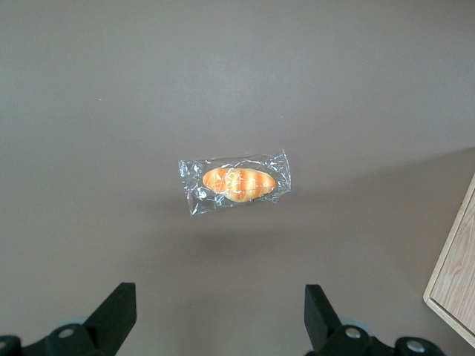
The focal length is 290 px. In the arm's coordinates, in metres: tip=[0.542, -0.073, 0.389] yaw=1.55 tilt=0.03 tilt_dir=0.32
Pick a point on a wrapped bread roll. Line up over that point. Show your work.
Wrapped bread roll: pixel (239, 183)
Going straight down, the gripper lands at: (229, 172)
Error right in the image ≈ 0.017 m
Error up in the image ≈ -0.019 m
Image right, in the arm's axes = (cos(yaw), sin(yaw)) = (cos(1.55), sin(1.55)) = (0.021, 1.000)
Image up, in the arm's axes = (-sin(yaw), cos(yaw)) = (-1.000, 0.021)
Move = error right × image right + error up × image up = 0.017 × (0.021, 1.000) + (-0.019) × (-1.000, 0.021) = (0.019, 0.017) m
Target = tip + move = (0.542, -0.073) + (0.019, 0.017) = (0.561, -0.056) m
Length of the move = √(0.019² + 0.017²) = 0.025 m
Lined up already (within 0.02 m)? 0.025 ≥ 0.02, so no
